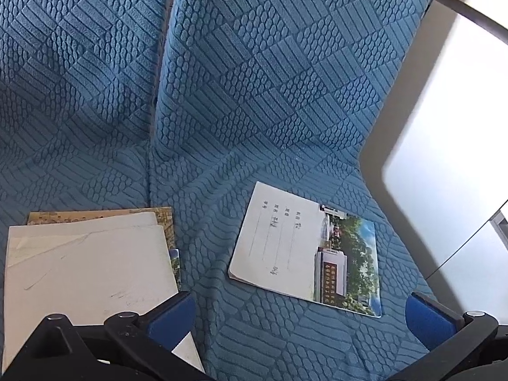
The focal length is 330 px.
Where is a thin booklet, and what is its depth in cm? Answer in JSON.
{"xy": [300, 248], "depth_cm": 44.1}
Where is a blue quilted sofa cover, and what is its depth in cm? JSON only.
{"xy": [96, 95], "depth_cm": 39.4}
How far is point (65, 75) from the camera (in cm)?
35.6
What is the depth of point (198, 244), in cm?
38.5
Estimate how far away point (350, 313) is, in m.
0.398
